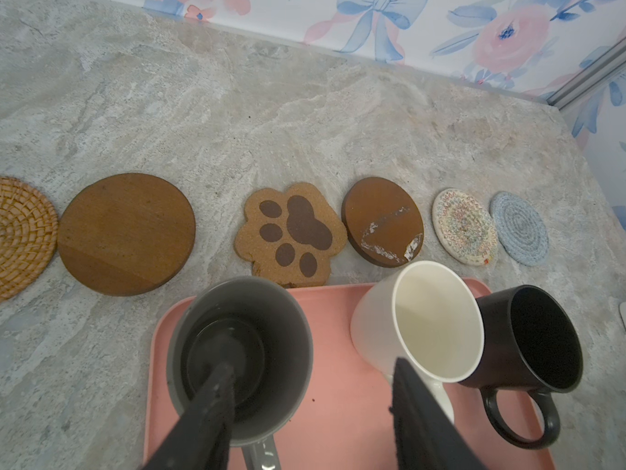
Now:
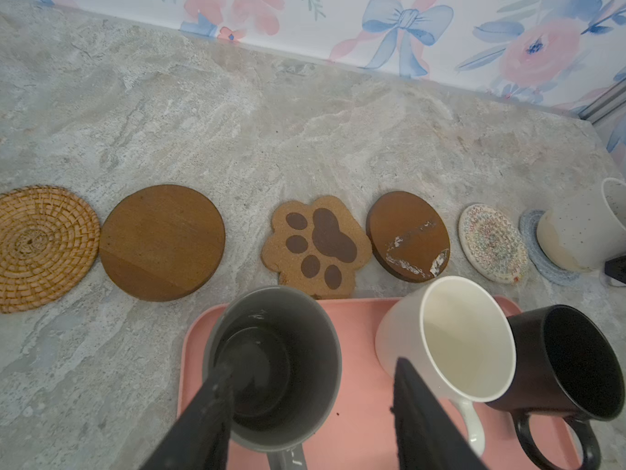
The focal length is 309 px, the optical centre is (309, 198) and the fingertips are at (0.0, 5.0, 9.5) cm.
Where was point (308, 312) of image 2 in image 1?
[279, 301]
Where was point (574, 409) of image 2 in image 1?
[537, 383]
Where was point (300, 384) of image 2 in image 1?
[273, 373]
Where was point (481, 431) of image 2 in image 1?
[450, 408]
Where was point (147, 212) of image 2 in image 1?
[109, 203]
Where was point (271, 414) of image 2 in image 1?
[243, 405]
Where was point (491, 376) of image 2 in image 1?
[461, 356]
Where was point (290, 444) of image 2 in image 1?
[263, 435]
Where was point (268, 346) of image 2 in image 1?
[243, 337]
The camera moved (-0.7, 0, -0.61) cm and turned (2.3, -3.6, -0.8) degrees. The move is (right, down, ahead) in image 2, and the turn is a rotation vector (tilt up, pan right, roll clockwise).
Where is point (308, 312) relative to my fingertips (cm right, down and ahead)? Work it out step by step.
In image 1: (279, 301)
Lens distortion: small
Corrected for the turn = (279, 301) rotated by (-2.3, 3.6, 0.8) degrees = (297, 314)
Parallax in x = 297 - 308 = -11 px
Pixels from centre = 297 - 309 = -12 px
Depth = (focal length · move right - pixels from centre · move ahead) / parallax = (309 · (-0.7) - (-12) · (-0.61)) / (-11) = (-216.3 - 7.32) / (-11) = -223.62 / (-11) = 20.3 cm
Right of the camera ≈ -0.1 cm
Down from the camera ≈ 7.0 cm
From the fingertips = (right, down, depth) - fingertips = (-0.1, 7.0, 20.3) - (0.0, 5.0, 9.5) = (-0.1, 2.0, 10.8) cm
Would closing now pinch that exact spot? no
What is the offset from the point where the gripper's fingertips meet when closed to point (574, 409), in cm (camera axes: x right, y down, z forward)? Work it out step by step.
In image 1: (537, 383)
Lens distortion: small
Corrected for the turn = (537, 383) rotated by (-2.3, 3.6, 0.8) degrees = (572, 414)
Parallax in y = 414 - 409 = 5 px, too small to triangulate
Depth ≈ 23.4 cm
Right of the camera ≈ 20.2 cm
Down from the camera ≈ 14.9 cm
From the fingertips = (right, down, depth) - fingertips = (20.2, 14.9, 23.4) - (0.0, 5.0, 9.5) = (20.2, 9.9, 13.9) cm
Would closing now pinch that exact spot? no
